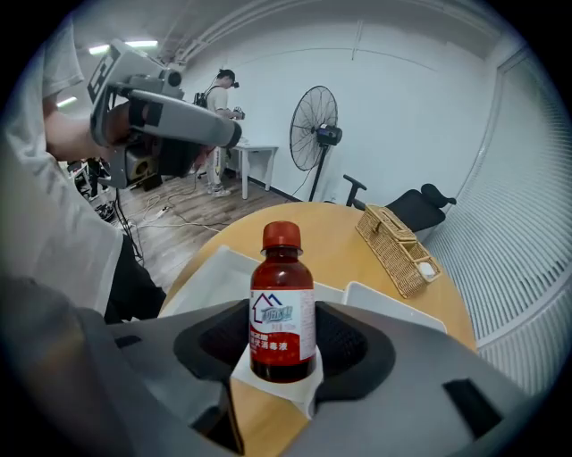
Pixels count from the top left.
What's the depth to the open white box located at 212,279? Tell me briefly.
21.4 cm.
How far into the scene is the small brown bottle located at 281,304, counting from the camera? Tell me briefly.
Looks like 8.4 cm.
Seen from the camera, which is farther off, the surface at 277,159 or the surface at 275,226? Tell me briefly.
Looks like the surface at 277,159.
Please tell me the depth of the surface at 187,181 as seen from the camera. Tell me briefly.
Somewhere near 188.7 cm.
